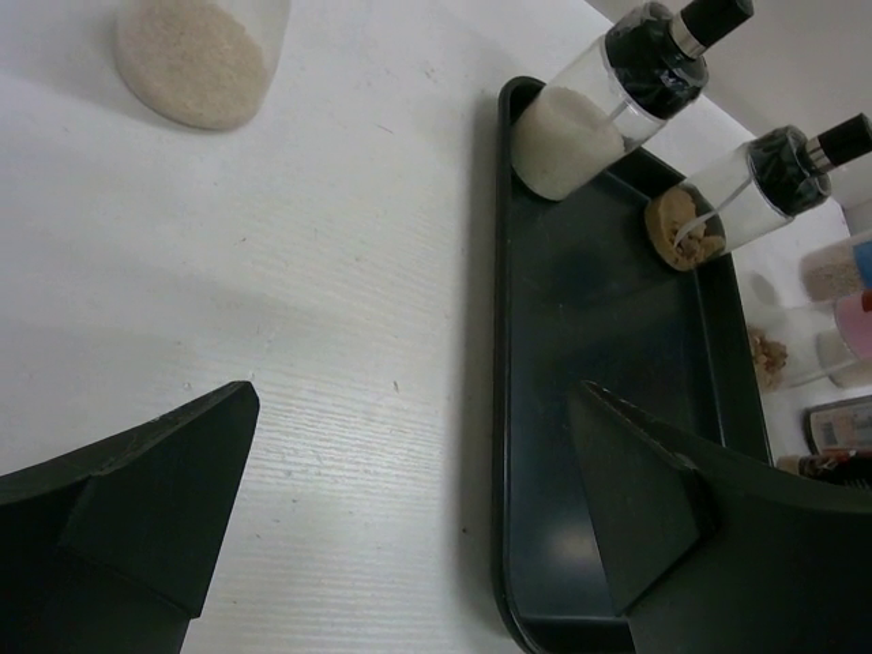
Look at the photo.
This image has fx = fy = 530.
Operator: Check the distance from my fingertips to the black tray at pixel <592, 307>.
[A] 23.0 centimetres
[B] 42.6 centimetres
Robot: [A] 23.0 centimetres
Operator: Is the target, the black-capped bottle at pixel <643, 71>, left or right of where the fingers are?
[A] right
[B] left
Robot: [A] right
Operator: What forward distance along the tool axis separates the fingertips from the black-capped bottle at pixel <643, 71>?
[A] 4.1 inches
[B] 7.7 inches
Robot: [B] 7.7 inches
